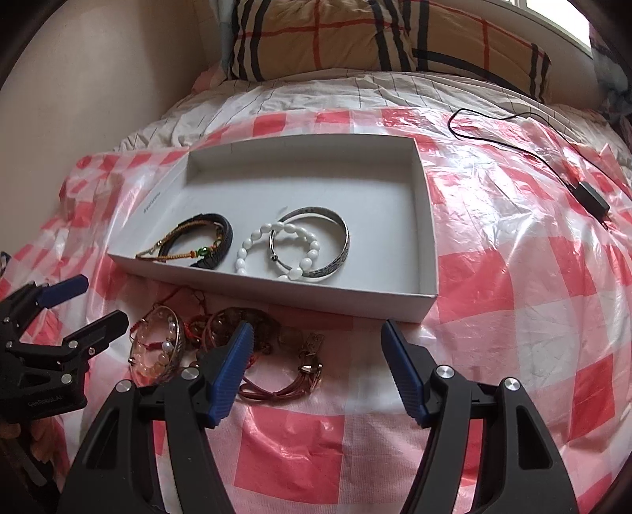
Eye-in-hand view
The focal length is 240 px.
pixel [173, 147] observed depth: 44.0 centimetres.
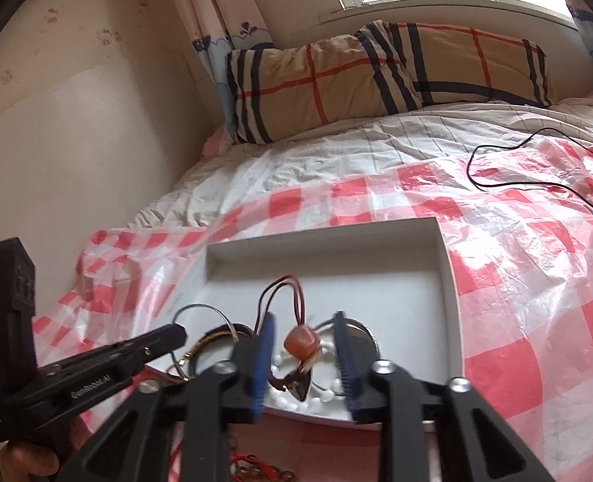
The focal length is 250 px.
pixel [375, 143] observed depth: 56.4 centimetres.
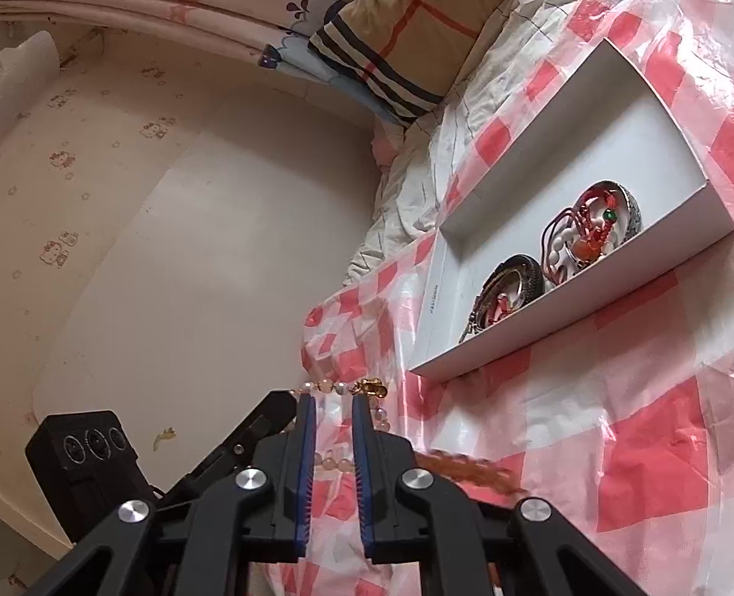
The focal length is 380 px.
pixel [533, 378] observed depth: 22.4 centimetres.
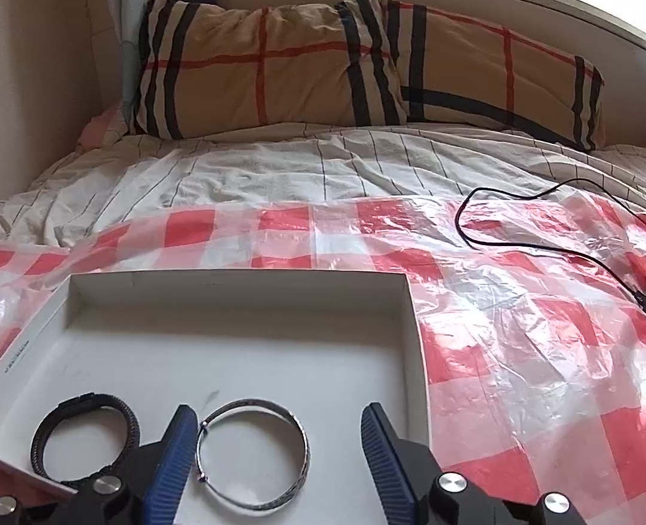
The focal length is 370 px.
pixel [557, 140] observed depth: 72.2 centimetres.
